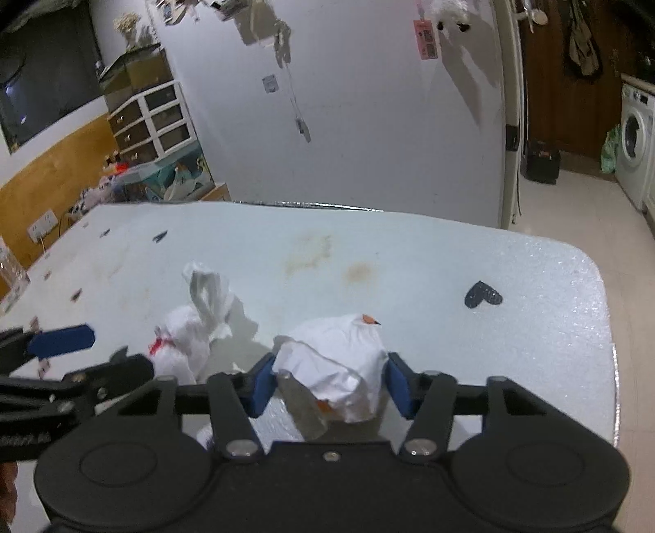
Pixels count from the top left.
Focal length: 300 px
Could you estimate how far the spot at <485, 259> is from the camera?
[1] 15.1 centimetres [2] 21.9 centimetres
[2] 21.9 centimetres
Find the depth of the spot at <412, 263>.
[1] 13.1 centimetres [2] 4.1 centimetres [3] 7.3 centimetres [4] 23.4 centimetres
[4] 23.4 centimetres
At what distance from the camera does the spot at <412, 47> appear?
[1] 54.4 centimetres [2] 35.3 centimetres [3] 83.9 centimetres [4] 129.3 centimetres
[1] 54.4 centimetres
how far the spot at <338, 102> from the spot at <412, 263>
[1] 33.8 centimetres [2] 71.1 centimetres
[2] 71.1 centimetres
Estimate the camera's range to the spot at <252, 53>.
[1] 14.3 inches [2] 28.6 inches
[2] 28.6 inches
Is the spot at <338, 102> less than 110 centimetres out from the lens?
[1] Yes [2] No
[1] Yes
